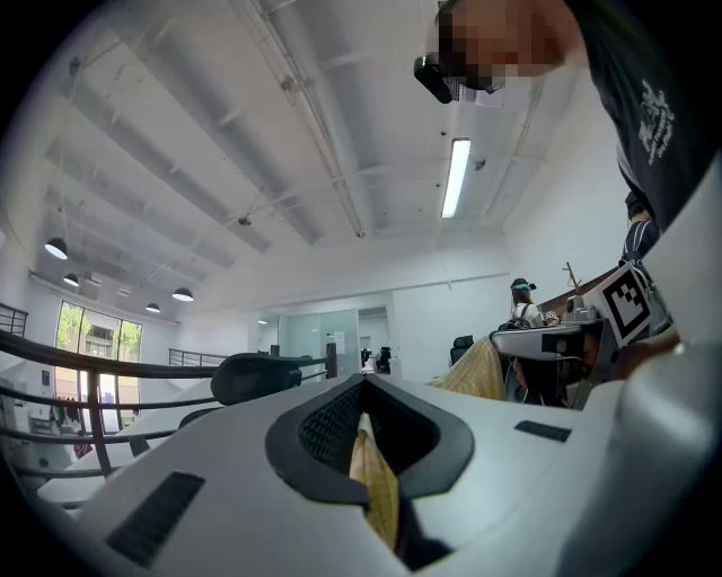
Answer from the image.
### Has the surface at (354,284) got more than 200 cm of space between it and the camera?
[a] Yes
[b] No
[a]

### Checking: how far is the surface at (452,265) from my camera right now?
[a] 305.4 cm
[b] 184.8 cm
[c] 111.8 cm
[a]

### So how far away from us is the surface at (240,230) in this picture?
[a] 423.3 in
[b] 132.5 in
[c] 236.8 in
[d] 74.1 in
[b]

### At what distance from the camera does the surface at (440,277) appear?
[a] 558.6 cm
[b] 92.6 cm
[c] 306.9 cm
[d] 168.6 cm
[c]

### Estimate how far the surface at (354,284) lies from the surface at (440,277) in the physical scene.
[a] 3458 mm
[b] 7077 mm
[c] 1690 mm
[c]

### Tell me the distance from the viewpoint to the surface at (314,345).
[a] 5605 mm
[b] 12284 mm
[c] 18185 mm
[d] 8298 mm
[a]

